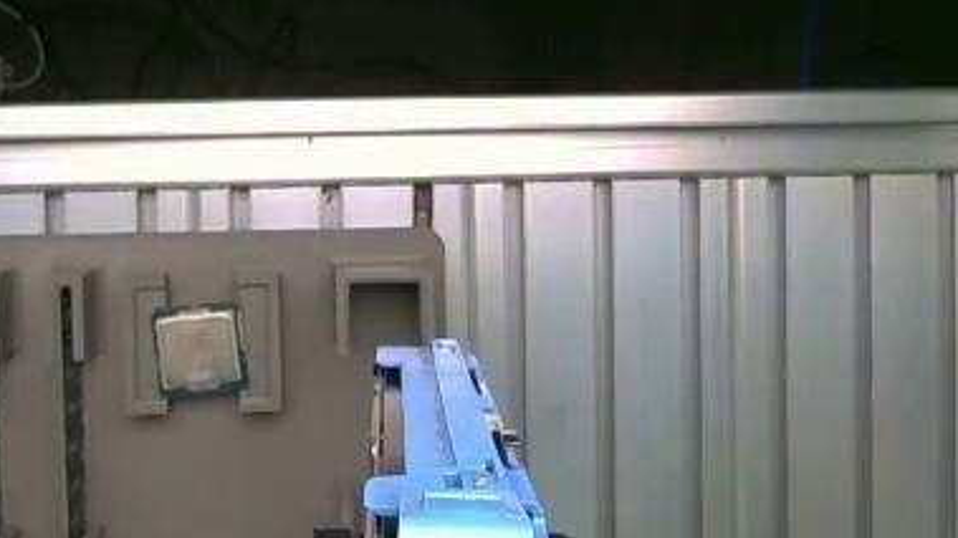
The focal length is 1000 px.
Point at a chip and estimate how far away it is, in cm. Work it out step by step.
Pixel: (195, 352)
Opposite edges: (194, 306), (203, 392)
Size in the image = √((203 - 194)² + (392 - 306)²) = 86 px
Physical size ≈ 3.6 cm
Distance = focal length · physical size / size in the image = 1000 · 3.6 / 86 = 41.9 cm
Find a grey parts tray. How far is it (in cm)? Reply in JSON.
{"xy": [195, 433], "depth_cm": 42.6}
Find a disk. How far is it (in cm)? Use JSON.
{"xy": [458, 519], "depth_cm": 13.4}
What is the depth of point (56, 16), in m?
1.257
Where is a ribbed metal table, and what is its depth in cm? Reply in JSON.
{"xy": [800, 380], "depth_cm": 45.4}
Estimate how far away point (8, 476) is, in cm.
42.1
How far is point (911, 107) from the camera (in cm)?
44.9
